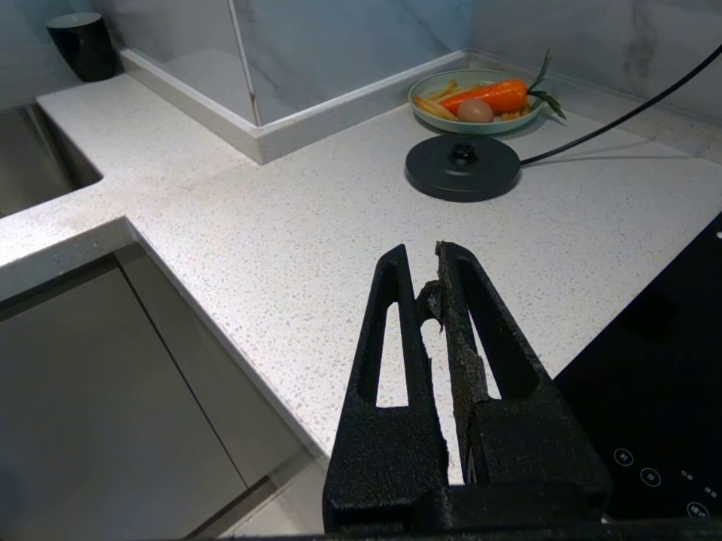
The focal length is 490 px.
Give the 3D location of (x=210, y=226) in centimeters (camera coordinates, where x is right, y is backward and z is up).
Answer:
(-16.1, -53.6, 4.8)

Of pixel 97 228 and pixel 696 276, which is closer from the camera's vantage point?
pixel 696 276

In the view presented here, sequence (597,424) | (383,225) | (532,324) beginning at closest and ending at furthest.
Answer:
(597,424) < (532,324) < (383,225)

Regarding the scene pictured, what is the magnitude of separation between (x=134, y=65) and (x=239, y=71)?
0.371 m

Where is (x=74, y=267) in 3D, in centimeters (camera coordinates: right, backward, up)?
(-32.3, -56.9, 0.3)

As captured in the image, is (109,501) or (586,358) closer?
(586,358)

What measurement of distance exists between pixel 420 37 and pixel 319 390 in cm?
57.0

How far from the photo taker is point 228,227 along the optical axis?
0.534 metres

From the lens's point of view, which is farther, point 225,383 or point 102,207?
point 225,383

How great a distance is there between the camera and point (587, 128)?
63.1cm

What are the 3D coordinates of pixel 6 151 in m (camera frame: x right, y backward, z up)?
(-0.600, -0.862, 0.203)

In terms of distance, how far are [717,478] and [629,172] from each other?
0.372m

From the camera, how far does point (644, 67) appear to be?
0.585m

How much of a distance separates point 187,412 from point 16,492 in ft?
0.773

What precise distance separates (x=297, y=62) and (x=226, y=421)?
630mm

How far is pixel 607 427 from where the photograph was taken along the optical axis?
320mm

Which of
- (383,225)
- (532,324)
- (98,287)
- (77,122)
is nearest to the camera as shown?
(532,324)

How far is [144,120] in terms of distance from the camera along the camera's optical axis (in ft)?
2.439

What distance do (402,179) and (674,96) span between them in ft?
1.165

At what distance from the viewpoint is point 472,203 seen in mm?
528

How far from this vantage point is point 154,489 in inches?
34.02

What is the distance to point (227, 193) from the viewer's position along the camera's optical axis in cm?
58.2

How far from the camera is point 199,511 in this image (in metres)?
0.986
